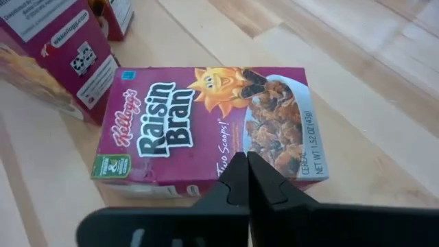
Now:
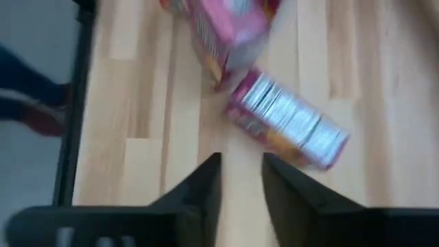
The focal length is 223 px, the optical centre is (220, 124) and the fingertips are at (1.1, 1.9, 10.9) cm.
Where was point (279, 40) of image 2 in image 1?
[148, 24]
